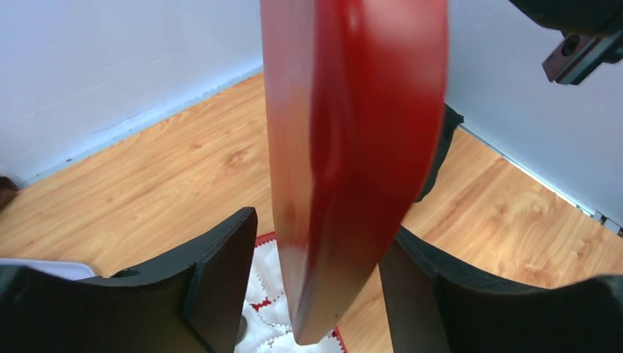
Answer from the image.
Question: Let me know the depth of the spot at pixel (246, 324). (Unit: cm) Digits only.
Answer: 36.7

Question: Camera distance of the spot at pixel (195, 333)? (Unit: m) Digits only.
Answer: 0.080

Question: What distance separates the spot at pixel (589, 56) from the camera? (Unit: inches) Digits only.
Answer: 3.6

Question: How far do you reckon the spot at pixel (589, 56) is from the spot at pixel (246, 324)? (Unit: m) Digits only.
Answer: 0.379

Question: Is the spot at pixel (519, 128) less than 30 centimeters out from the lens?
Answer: Nope

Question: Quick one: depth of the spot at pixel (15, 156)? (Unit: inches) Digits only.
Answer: 17.8

